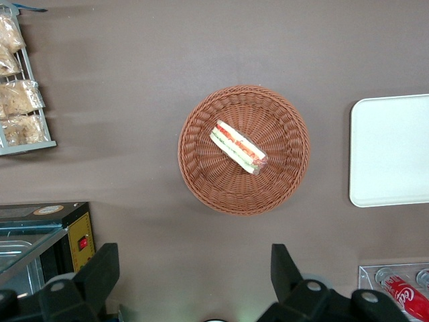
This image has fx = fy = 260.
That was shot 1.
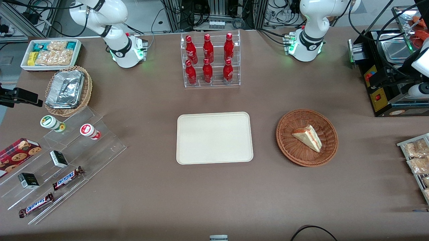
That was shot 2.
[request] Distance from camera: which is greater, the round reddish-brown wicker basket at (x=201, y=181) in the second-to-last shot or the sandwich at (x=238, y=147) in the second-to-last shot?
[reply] The round reddish-brown wicker basket.
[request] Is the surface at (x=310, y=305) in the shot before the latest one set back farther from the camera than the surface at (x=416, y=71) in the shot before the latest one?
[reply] no
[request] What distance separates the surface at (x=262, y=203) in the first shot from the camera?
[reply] Maybe 24.2 inches.
